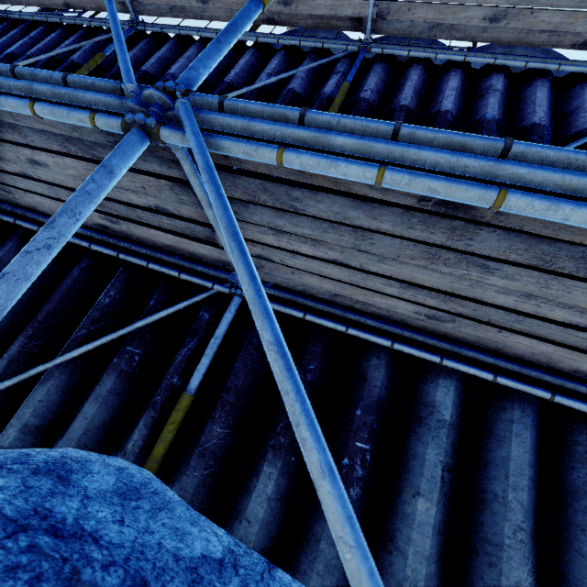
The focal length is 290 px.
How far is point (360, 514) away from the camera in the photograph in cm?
193

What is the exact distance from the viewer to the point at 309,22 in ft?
13.7

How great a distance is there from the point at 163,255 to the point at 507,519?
3.20 m

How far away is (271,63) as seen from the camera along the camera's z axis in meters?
4.31

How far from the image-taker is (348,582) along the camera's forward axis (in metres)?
1.81

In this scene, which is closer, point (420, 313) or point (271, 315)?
point (271, 315)

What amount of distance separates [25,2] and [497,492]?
9.97 meters

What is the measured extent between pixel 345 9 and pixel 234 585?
5533 millimetres

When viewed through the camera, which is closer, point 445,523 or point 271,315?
point 271,315

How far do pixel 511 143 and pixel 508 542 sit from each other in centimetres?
219

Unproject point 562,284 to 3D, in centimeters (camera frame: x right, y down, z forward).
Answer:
(118, -4, 129)

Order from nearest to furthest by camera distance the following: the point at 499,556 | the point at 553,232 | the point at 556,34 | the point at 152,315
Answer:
the point at 553,232 < the point at 499,556 < the point at 152,315 < the point at 556,34

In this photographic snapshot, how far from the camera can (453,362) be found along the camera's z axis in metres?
2.09

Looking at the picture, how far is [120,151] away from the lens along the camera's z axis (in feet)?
3.58

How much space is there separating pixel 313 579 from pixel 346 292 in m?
1.76

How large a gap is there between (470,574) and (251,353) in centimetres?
196

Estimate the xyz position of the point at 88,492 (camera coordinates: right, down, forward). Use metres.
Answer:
(-0.60, 0.58, 0.86)

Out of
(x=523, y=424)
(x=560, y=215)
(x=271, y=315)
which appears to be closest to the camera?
(x=271, y=315)

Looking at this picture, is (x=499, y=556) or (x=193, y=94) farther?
(x=499, y=556)

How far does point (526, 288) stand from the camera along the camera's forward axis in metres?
1.39

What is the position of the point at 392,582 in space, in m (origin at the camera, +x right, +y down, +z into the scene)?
(0.59, 1.72, 1.74)

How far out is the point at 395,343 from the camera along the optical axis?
219cm

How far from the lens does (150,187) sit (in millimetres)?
1868
